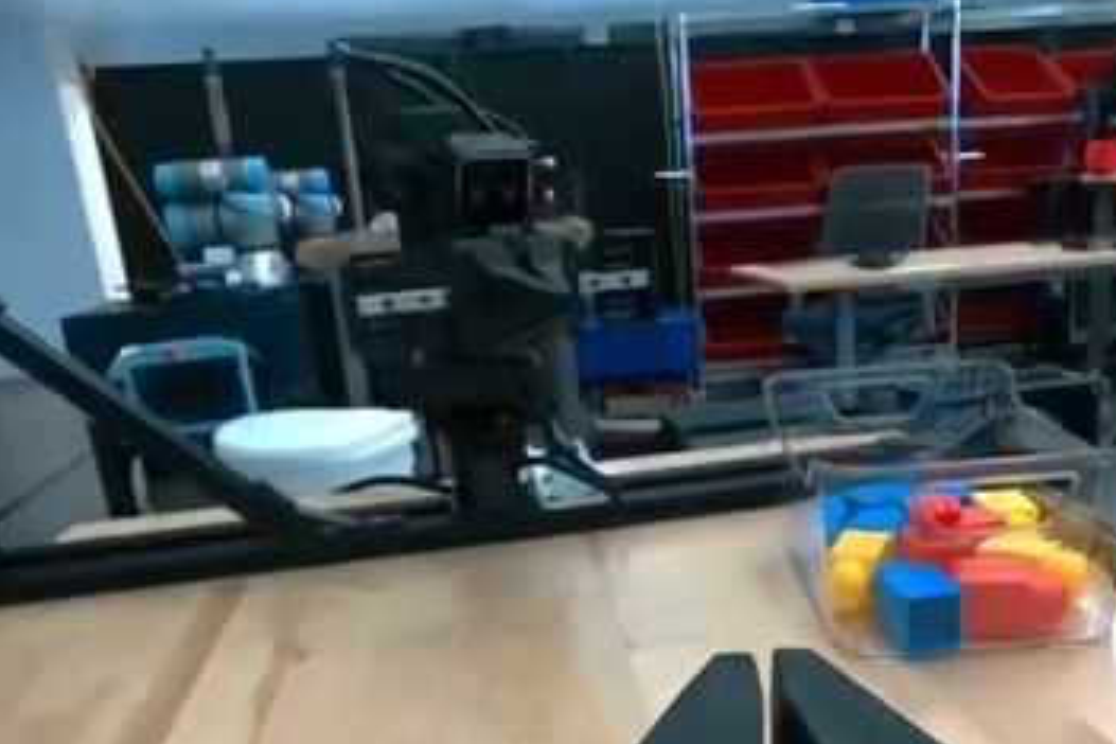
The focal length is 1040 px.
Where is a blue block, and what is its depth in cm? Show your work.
Position in the image: (920, 602)
Edge pixels: (875, 608), (961, 608)
Size in pixels = 961 - 875 = 86 px
Physical size ≈ 4.5 cm
Distance = focal length · physical size / size in pixels = 1040 · 4.5 / 86 = 54.4 cm
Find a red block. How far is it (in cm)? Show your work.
Position in the image: (1019, 599)
Edge pixels: (964, 599), (1069, 599)
Size in pixels = 1069 - 964 = 105 px
Physical size ≈ 5.7 cm
Distance = focal length · physical size / size in pixels = 1040 · 5.7 / 105 = 56.5 cm
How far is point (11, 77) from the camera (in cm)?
408.0
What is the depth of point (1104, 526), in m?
0.529
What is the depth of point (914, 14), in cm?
400.3
